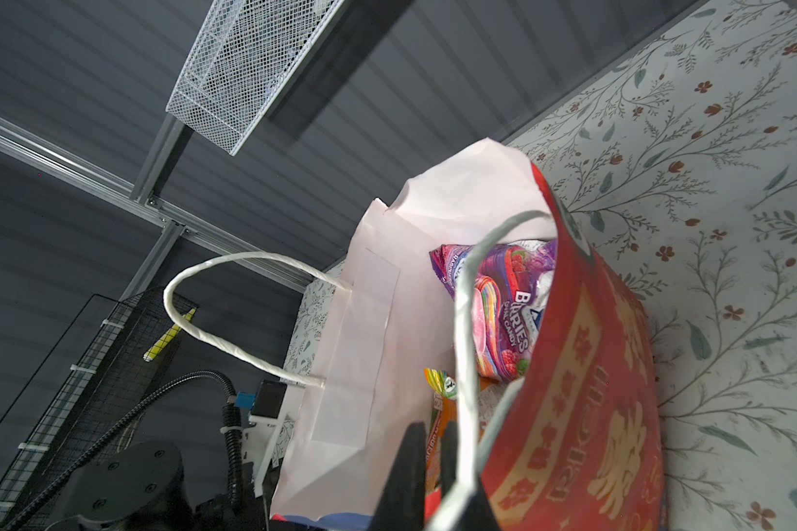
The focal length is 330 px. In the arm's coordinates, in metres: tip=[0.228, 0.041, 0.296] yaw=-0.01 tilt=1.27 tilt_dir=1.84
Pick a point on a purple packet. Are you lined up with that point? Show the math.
Purple packet: at (499, 311)
Going straight down, the gripper lands at: (437, 441)
Gap right in the image ≈ -0.034 m (measured parallel to the ground, though from here the point appears right of the landing spot)
Gap up in the image ≈ 0.100 m
Image right, in the arm's axes = (cos(yaw), sin(yaw)) = (cos(-0.01), sin(-0.01)) = (1.000, -0.010)
Image up, in the arm's axes = (-sin(yaw), cos(yaw)) = (0.010, 1.000)
Move = gap right × image right + gap up × image up = -0.034 × (1.000, -0.010) + 0.100 × (0.010, 1.000) = (-0.033, 0.100) m
Target = tip + move = (0.228, 0.041) + (-0.033, 0.100) = (0.195, 0.141) m
Length of the move = √((-0.033)² + 0.100²) = 0.105 m
Lined up (within 0.02 m)? 0.105 ≥ 0.02, so no
